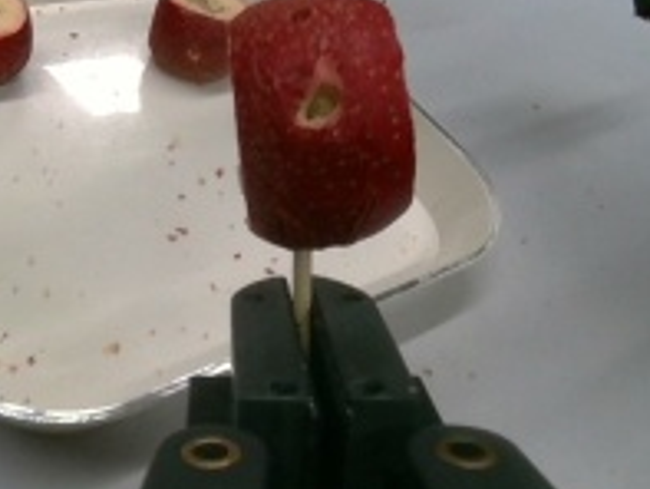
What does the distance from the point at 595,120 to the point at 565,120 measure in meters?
0.015

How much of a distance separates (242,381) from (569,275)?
16.3cm

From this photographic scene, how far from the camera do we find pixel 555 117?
28.2cm

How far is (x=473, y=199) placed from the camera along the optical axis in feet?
0.665

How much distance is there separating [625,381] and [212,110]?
5.27 inches

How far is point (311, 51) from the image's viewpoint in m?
0.072

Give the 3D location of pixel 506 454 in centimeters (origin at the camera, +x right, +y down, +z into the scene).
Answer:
(1.7, 2.0, 7.0)

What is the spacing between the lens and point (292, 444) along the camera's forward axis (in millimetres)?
75

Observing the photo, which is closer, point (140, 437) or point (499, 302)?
point (140, 437)

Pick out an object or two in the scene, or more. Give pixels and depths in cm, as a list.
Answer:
- tray floor (67,199): 16.7 cm

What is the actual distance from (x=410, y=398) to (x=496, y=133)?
19.9 cm

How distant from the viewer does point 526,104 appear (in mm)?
281

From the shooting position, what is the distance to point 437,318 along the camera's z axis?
7.42 inches

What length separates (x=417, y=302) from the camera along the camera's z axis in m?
0.190

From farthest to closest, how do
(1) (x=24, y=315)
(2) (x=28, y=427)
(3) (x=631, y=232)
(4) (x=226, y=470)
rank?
(3) (x=631, y=232), (1) (x=24, y=315), (2) (x=28, y=427), (4) (x=226, y=470)

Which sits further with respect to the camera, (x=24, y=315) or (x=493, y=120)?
(x=493, y=120)

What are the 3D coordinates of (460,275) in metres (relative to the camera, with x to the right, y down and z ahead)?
(0.036, 0.009, 0.203)

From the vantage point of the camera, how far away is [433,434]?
0.072 m
